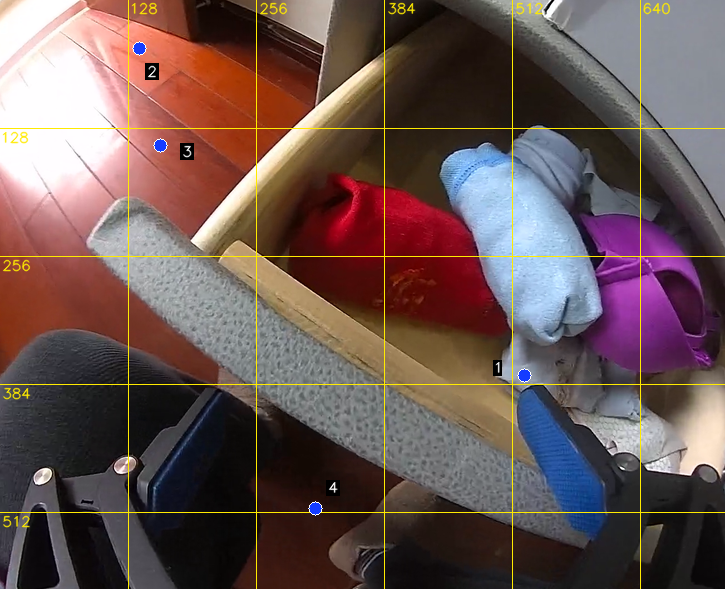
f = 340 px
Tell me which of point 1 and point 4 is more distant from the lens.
Point 4
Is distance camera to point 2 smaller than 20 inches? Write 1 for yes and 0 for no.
0
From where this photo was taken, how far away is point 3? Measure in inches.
24.3 inches
